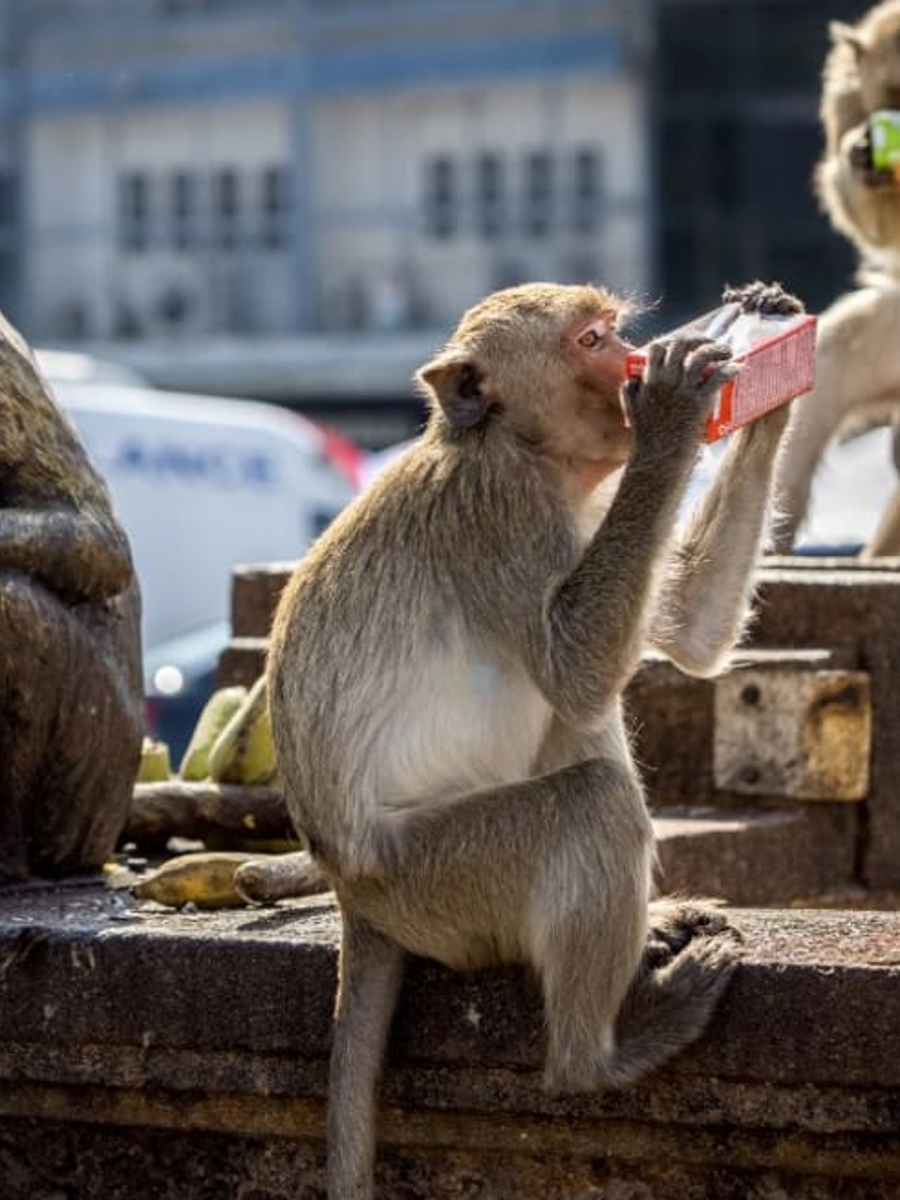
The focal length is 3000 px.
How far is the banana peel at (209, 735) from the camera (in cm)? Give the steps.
Opposite edges: (233, 685), (185, 780)
True size ≈ 21.9 cm
Apparent size = √((233 - 185)² + (780 - 685)²) = 106 px
Distance = focal length × true size / apparent size = 3000 × 21.9 / 106 = 619.8 cm
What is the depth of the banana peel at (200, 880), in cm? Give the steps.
Opposite edges: (130, 889), (239, 889)
True size ≈ 17.7 cm
Apparent size = 239 - 130 = 109 px
Distance = focal length × true size / apparent size = 3000 × 17.7 / 109 = 487.2 cm
